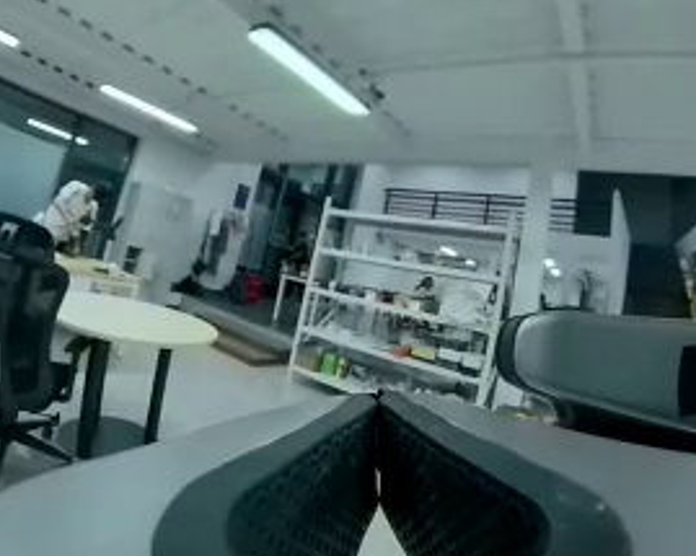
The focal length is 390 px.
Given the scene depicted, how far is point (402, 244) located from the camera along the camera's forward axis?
165.55 inches

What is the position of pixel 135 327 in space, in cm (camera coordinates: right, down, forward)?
(-104.5, 27.0, 184.9)

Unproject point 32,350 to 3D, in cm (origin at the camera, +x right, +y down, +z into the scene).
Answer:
(-126.4, 34.0, 137.4)

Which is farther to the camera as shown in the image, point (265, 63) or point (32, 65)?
point (32, 65)

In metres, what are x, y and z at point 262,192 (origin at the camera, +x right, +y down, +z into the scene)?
(-1.355, -1.320, 5.998)

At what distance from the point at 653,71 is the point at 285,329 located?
492.2 centimetres

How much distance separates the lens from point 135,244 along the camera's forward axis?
5240 millimetres

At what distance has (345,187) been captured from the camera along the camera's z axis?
5987 millimetres

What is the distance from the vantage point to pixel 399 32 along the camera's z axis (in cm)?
229.9

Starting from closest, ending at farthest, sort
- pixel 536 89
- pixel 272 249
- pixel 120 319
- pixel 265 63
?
pixel 120 319 < pixel 536 89 < pixel 265 63 < pixel 272 249

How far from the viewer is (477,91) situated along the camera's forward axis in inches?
112.64

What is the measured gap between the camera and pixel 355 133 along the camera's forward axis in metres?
4.432

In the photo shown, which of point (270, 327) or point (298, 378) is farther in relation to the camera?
point (270, 327)

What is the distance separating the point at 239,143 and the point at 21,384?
465.0 centimetres

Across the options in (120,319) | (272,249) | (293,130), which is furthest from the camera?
(272,249)

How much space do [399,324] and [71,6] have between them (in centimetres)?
426.6

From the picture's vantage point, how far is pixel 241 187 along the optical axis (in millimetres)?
6038

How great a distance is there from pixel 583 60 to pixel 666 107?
1045 mm

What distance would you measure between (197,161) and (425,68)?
14.107 feet

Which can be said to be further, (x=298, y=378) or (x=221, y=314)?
(x=221, y=314)

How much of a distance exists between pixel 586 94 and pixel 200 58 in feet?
10.810

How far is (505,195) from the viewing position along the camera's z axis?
5491mm

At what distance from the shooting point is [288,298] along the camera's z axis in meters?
6.241
